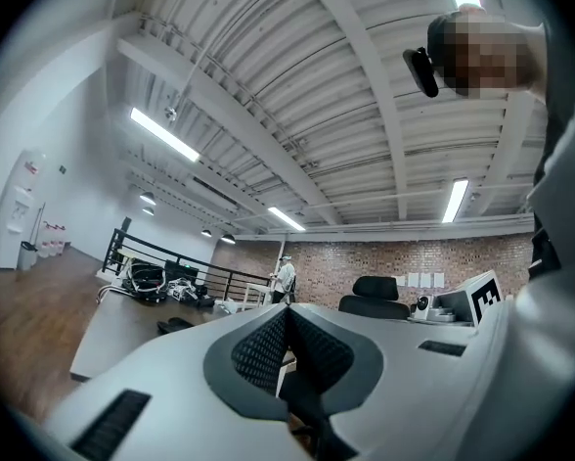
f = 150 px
**In this photo, does the spot at (257, 157) lie less than 1.6 m from the point the shot was taken from? Write 1 for yes and 0 for no.**
0

**Is the spot at (331, 124) in front of the spot at (311, 281), as seen from the camera? Write 1 for yes and 0 for no.**
1

**At what distance from the camera does the spot at (178, 119) appear, in metres?**
Roughly 1.77 m.

**Ranking the spot at (154, 237) and the spot at (192, 126) by distance from the camera, which comes out farther?**
The spot at (154, 237).

**Along the viewing direction, how far away is the spot at (410, 199), in metres?**
Roughly 2.35 m.

